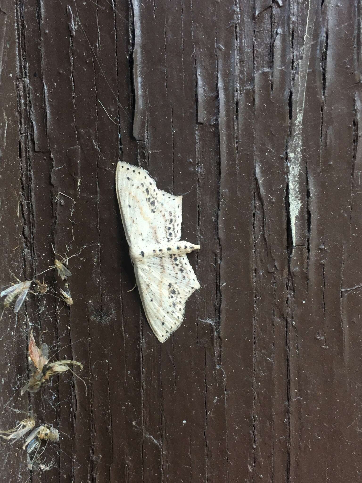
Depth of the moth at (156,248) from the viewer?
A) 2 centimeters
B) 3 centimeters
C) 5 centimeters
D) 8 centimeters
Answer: C)
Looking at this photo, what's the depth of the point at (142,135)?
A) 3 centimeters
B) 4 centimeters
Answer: B)
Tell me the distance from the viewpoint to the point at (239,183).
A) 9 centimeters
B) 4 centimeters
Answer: B)
